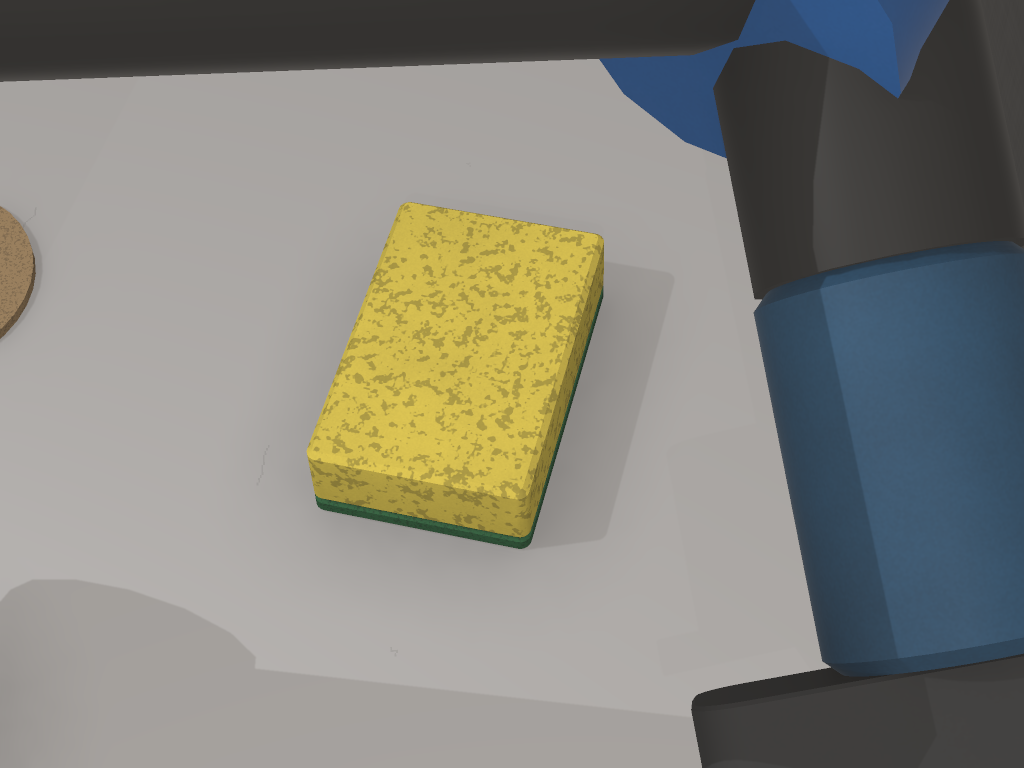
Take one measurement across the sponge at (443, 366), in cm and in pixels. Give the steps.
Actual size ≈ 7.7 cm
Edge pixels: (349, 339), (571, 404)
Apparent size = sqrt((571 - 349)^2 + (404 - 339)^2) = 231 px
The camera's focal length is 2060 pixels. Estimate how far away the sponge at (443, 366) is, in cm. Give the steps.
Depth = focal length * actual size / apparent size = 2060 * 7.7 / 231 = 68.7 cm
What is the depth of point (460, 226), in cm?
71.1
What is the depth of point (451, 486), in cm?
64.9
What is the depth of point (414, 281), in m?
0.697
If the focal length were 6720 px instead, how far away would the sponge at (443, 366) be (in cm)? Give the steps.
Depth = focal length * actual size / apparent size = 6720 * 7.7 / 231 = 224.0 cm
